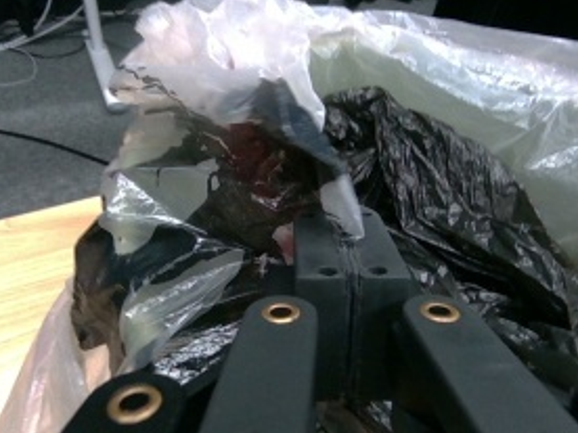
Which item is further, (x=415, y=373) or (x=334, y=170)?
(x=334, y=170)

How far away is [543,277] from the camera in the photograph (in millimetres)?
139

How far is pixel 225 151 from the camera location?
0.406ft

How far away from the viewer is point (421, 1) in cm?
244.6

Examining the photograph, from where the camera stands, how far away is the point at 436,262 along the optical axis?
144 millimetres

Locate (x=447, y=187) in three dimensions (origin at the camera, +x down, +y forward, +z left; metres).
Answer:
(-0.010, 0.160, -0.056)

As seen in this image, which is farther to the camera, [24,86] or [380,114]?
[24,86]

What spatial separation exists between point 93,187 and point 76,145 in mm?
184

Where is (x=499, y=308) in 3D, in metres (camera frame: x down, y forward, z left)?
(0.028, 0.139, -0.065)

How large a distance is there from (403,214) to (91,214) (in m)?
0.296

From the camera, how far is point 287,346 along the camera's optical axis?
65mm

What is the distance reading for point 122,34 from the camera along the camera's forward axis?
5.711 ft

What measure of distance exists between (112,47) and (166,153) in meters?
1.768

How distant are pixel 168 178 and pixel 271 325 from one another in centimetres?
6.9

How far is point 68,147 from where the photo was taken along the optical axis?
1.307 m

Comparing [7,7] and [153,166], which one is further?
[7,7]

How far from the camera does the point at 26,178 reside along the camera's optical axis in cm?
120.6

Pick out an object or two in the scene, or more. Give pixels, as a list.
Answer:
- clear bag (262, 59)
